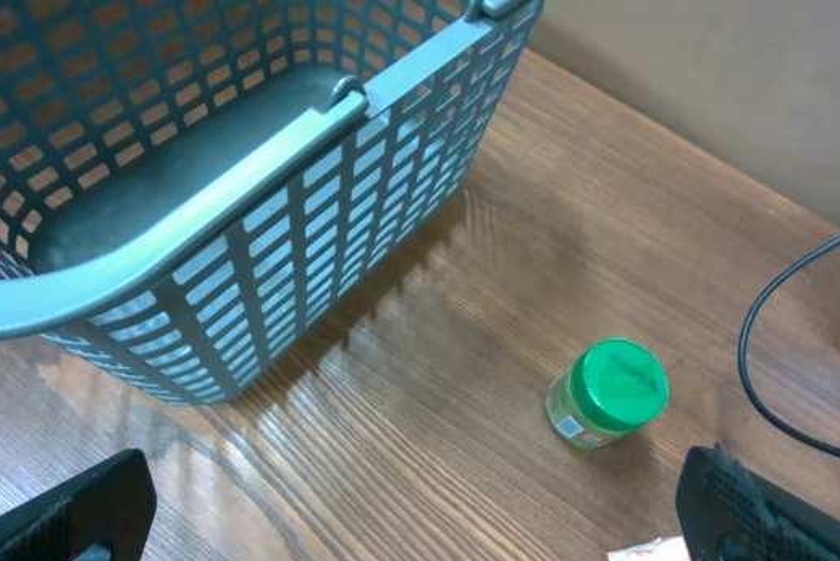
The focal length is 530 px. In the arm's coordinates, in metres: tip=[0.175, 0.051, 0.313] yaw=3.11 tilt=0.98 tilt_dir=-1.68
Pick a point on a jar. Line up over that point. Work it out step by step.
Jar: pixel (608, 395)
Going straight down, the gripper lands at: (358, 559)
Offset right in the image ≈ 0.168 m
Offset up in the image ≈ 0.103 m
Image right, in the arm's axes = (cos(yaw), sin(yaw)) = (cos(3.11), sin(3.11)) = (-1.000, 0.032)
Image up, in the arm's axes = (-sin(yaw), cos(yaw)) = (-0.032, -1.000)
Move = offset right · image right + offset up · image up = 0.168 · (-1.000, 0.032) + 0.103 · (-0.032, -1.000) = (-0.171, -0.098) m
Goal = tip + move = (0.175, 0.051) + (-0.171, -0.098) = (0.004, -0.047) m
Length of the move = √((-0.171)² + (-0.098)²) = 0.197 m
Lined up to begin with (within 0.02 m)? 0.197 ≥ 0.02, so no
